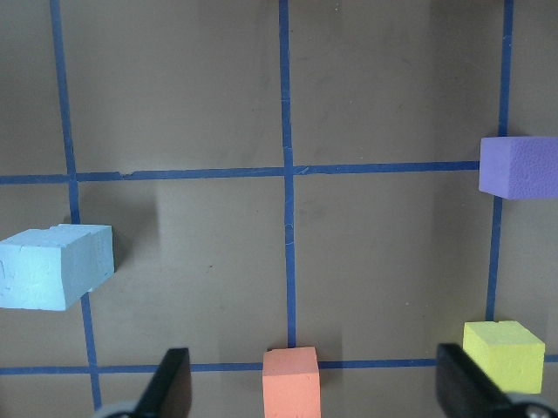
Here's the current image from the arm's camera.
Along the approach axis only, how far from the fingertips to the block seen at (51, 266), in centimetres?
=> 20.0cm from the fingertips.
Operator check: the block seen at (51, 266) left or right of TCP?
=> I'm going with left.
